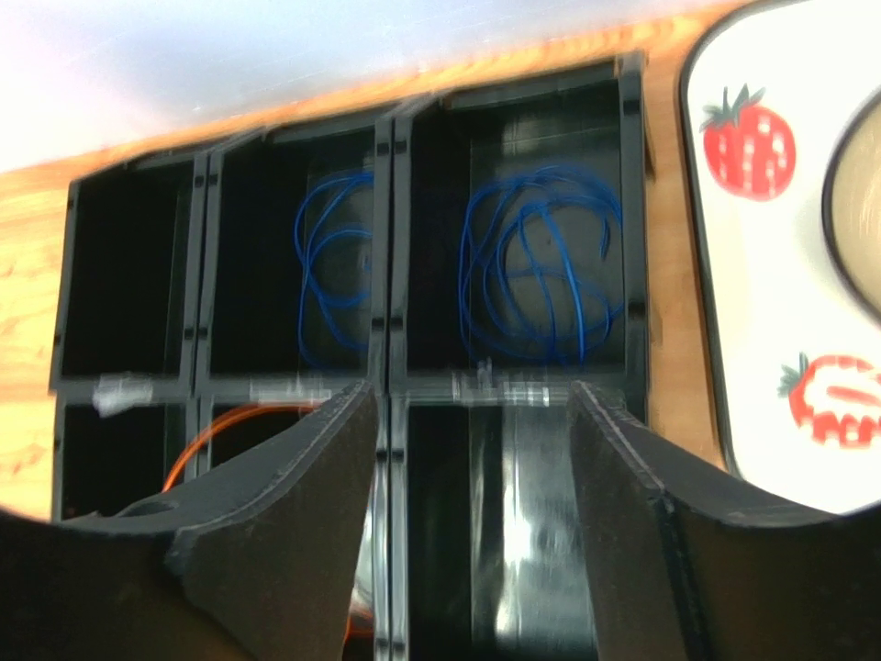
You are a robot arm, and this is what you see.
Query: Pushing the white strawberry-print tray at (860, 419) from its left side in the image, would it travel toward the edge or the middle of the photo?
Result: the edge
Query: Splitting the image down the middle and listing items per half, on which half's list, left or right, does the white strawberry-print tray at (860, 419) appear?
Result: right
